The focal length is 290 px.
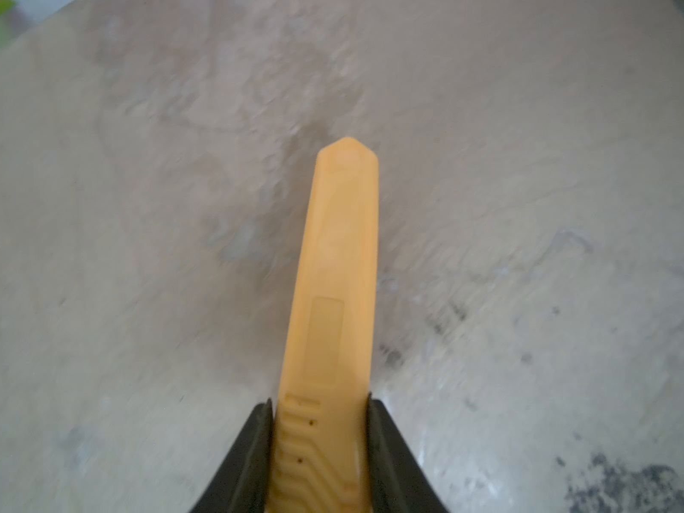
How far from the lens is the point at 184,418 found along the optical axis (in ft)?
0.389

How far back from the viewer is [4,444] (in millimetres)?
112

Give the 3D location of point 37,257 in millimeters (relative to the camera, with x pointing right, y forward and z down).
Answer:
(-142, 120, 0)

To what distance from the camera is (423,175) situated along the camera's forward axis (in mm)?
137

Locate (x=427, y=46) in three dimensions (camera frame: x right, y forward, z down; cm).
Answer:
(4.1, 14.5, -9.5)

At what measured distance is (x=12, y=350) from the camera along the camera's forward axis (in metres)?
0.116

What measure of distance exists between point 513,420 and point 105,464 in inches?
6.89

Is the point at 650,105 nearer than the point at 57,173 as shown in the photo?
No

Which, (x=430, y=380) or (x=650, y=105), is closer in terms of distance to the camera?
(x=430, y=380)

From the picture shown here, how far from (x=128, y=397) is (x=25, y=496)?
2.23 inches

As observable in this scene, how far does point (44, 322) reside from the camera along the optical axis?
0.118m

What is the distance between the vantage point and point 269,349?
124mm

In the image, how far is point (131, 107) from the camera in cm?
13.1

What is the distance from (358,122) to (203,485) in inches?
6.50

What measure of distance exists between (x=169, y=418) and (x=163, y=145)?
11.7cm

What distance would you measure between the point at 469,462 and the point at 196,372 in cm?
12.1

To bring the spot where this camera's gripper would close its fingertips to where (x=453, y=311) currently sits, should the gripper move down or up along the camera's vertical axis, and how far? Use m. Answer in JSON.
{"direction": "up", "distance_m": 0.028}

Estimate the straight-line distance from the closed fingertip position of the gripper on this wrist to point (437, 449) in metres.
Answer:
0.062

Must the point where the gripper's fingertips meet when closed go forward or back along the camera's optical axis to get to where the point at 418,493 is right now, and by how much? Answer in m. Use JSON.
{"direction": "back", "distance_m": 0.031}

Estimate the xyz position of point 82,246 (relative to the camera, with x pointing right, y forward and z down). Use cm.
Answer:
(-12.1, 12.2, -0.5)

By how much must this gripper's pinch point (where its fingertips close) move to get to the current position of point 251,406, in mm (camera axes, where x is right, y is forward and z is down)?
(-31, 26, 10)

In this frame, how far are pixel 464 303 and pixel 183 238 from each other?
129 mm

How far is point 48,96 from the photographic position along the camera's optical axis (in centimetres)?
12.9

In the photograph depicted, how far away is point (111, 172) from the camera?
12.7 centimetres
